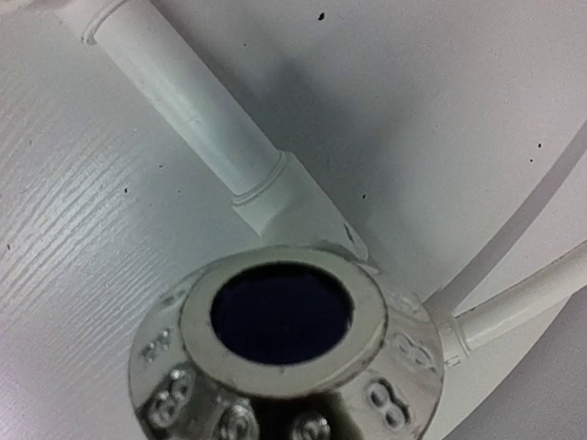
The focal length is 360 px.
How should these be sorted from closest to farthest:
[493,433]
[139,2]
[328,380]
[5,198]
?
1. [328,380]
2. [139,2]
3. [5,198]
4. [493,433]

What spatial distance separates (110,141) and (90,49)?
42 millimetres

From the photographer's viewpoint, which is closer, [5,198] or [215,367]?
[215,367]

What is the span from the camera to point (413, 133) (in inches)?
7.39

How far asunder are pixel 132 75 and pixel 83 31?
0.025 m

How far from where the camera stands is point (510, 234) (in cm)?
24.1

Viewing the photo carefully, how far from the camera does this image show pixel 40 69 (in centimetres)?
11.9

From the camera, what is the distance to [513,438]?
283 mm

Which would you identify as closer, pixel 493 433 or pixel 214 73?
pixel 214 73

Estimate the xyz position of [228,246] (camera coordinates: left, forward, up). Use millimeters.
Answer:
(31, 172, -13)

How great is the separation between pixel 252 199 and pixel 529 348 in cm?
34.8

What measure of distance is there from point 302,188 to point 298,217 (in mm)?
12

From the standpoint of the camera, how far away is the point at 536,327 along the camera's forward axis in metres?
0.305

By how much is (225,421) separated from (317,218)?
0.088 m

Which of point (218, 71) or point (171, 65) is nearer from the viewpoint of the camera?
point (171, 65)

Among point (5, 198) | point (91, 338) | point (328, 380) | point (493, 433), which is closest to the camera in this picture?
point (328, 380)

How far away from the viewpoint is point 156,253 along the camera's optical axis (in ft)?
0.528

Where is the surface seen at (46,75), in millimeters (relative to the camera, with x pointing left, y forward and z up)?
(104, 121, 61)

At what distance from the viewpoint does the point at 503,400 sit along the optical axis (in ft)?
1.029

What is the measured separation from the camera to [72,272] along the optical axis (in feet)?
0.489

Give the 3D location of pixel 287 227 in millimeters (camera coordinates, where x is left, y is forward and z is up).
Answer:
(2, 137, -3)

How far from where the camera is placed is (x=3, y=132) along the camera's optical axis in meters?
0.121

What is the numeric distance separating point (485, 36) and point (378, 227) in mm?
140
